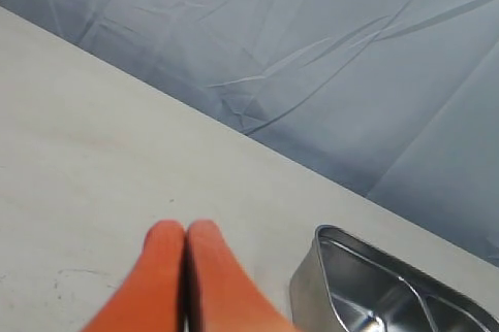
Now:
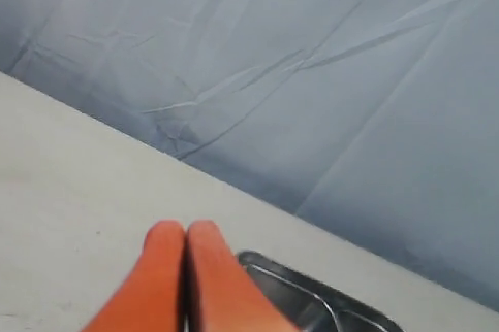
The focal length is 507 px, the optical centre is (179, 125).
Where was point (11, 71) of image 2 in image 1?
[79, 43]
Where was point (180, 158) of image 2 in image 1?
[247, 134]
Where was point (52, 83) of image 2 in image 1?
[117, 56]
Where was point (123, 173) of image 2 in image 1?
[191, 145]
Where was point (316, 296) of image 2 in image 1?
[400, 278]
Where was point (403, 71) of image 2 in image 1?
[492, 43]
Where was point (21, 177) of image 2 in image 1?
[93, 143]
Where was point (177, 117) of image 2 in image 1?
[243, 92]
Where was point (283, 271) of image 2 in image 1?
[366, 250]
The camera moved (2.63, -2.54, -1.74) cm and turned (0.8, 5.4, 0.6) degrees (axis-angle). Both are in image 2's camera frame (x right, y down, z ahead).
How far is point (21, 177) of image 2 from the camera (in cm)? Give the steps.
Match in image 1: (93, 143)
Lens distortion: small
With the camera's turn undone = (93, 143) rotated by (-0.8, -5.4, -0.6) degrees = (43, 152)
Shift in y = 152 - 177 = -25 px
Pixels from centre = 152 - 125 = 27 px
Depth = (focal length * move down - pixels from centre * move ahead) / shift = (507 * (-2.54) - 27 * (-1.74)) / (-25) = (-1287.78 - (-46.98)) / (-25) = -1240.8 / (-25) = 49.6 cm
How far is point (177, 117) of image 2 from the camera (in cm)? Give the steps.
Match in image 1: (243, 92)
Lens distortion: small
With the camera's turn undone = (243, 92) rotated by (-0.8, -5.4, -0.6) degrees = (195, 99)
Shift in x = 195 - 177 = 18 px
Pixels from centre = 195 - 179 = 16 px
Depth = (focal length * move right - pixels from centre * move ahead) / shift = (507 * 2.63 - 16 * (-1.74)) / 18 = (1333.41 - (-27.84)) / 18 = 1361.25 / 18 = 75.6 cm
